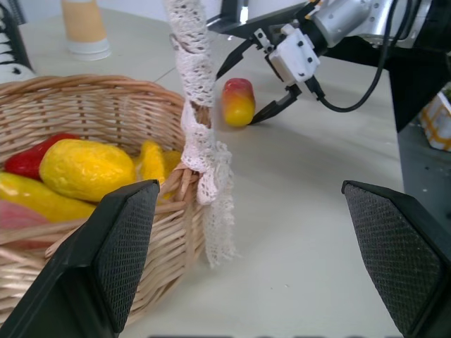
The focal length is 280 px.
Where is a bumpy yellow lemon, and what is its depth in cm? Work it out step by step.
Pixel: (82, 169)
Opposite edges: (41, 161), (135, 180)
Size in the image = sqrt((135 - 41)^2 + (180 - 161)^2) = 96 px
True size ≈ 7.2 cm
Distance from the camera = focal length * true size / size in the image = 280 * 7.2 / 96 = 21.0 cm
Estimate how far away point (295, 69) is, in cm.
30.1
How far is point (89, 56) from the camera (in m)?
0.499
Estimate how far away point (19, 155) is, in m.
0.241
